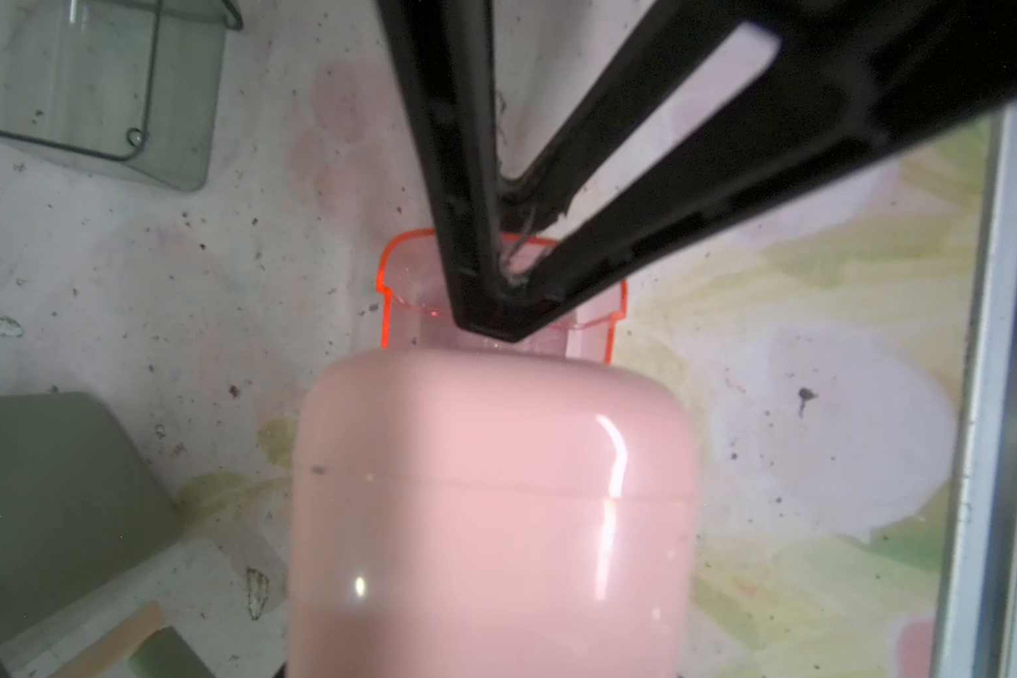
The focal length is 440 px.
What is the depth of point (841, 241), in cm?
12.8
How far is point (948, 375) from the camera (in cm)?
12.9
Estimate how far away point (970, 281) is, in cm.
12.8
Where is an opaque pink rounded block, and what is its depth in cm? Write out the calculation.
Location: (497, 479)
Edges: (291, 568), (688, 582)
Size in the image = sqrt((688 - 291)**2 + (582 - 568)**2) = 397 px
Real size ~ 5.1 cm
Depth = focal length * real size / size in the image = 440 * 5.1 / 397 = 5.7 cm
